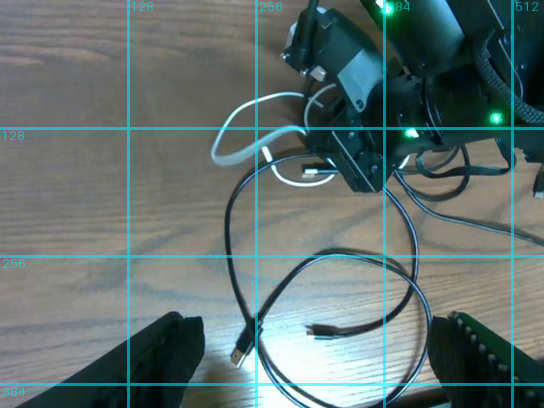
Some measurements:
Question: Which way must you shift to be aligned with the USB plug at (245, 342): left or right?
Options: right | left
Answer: left

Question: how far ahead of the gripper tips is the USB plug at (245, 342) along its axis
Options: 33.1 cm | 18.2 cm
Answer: 18.2 cm

